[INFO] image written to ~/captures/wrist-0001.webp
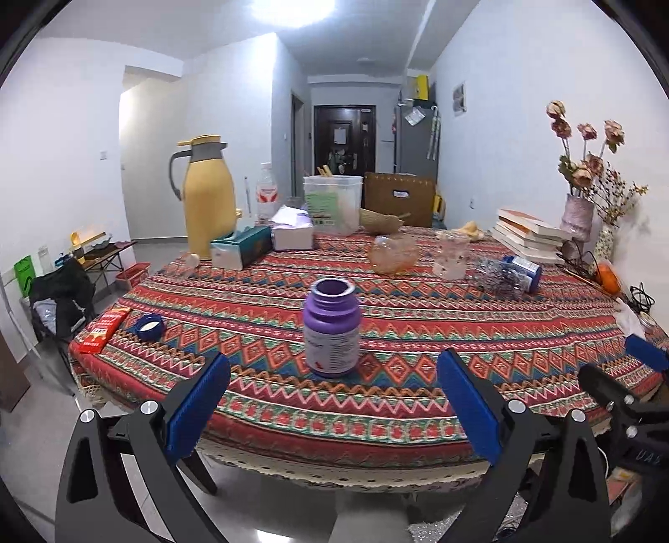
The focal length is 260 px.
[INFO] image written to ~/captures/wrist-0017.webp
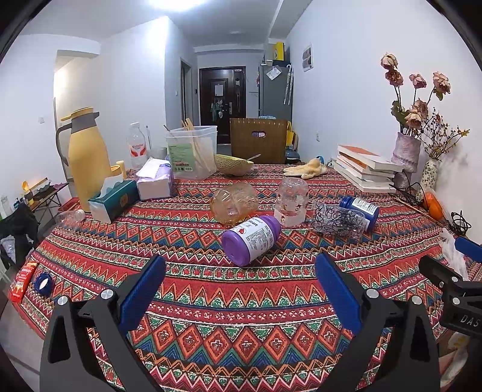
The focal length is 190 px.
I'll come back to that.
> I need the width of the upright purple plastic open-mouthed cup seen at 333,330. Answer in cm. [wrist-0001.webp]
6 centimeters wide.
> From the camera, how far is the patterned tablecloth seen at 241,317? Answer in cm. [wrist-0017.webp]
Around 21 centimeters.
